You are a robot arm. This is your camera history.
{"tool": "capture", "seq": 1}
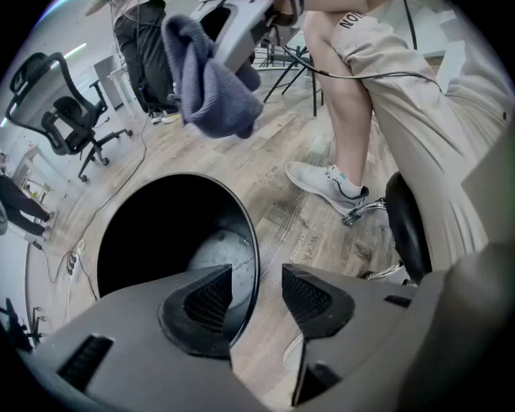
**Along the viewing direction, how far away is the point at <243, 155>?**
Relative to the camera, the point at <243, 155> sits at a depth of 21.1 inches.

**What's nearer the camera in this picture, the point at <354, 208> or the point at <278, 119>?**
In the comparison between the point at <354, 208> and the point at <278, 119>, the closer to the camera is the point at <354, 208>.

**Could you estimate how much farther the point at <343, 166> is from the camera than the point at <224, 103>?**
The extra depth of the point at <343, 166> over the point at <224, 103> is 9.2 inches.

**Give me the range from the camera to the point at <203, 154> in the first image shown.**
The camera is separated from the point at <203, 154> in the first image shown by 21.5 inches.

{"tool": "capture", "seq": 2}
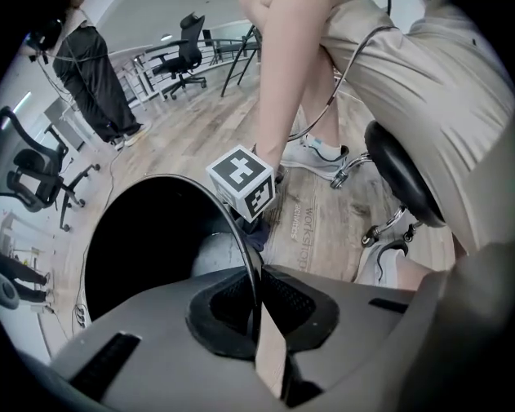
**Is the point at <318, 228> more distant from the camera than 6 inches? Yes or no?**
yes

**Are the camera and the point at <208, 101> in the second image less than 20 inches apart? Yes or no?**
no

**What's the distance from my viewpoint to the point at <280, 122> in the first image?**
The photo places the point at <280, 122> in the first image at a depth of 27.6 inches.

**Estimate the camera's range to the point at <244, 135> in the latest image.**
The point at <244, 135> in the latest image is at a depth of 20.9 inches.

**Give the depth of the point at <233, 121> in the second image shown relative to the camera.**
The point at <233, 121> in the second image shown has a depth from the camera of 23.7 inches.

